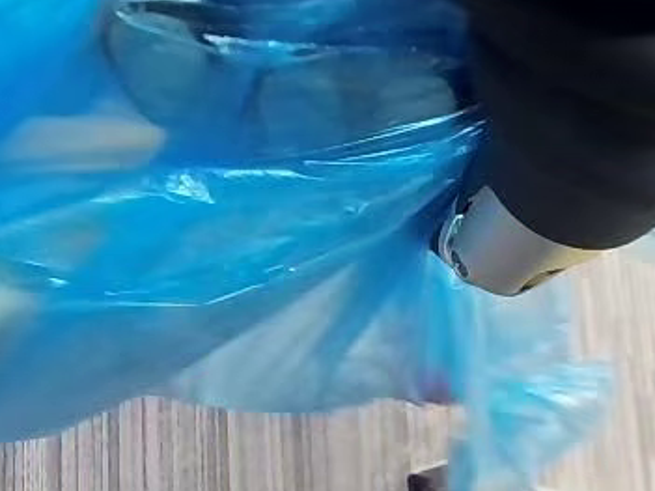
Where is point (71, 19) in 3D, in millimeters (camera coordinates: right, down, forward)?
(-43, -39, 104)

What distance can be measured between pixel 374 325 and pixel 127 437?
0.617 m

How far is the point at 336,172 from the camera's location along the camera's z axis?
9.7 cm

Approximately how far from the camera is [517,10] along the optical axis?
0.184ft

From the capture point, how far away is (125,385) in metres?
0.130

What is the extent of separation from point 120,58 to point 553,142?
3.00 inches

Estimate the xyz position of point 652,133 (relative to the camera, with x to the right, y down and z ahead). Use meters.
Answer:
(0.036, -0.012, 0.057)

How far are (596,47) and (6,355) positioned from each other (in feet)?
0.398

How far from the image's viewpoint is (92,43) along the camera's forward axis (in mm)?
104

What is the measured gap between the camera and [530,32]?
0.186ft

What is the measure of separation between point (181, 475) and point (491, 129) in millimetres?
711

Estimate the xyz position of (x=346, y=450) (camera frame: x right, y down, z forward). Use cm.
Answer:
(3.0, 28.1, 81.9)

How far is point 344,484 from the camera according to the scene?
2.679ft

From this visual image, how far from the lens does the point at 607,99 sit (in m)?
0.056

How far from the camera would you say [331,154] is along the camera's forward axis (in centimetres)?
9.7

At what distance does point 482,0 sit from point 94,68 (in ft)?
0.244

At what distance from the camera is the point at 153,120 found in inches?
4.24
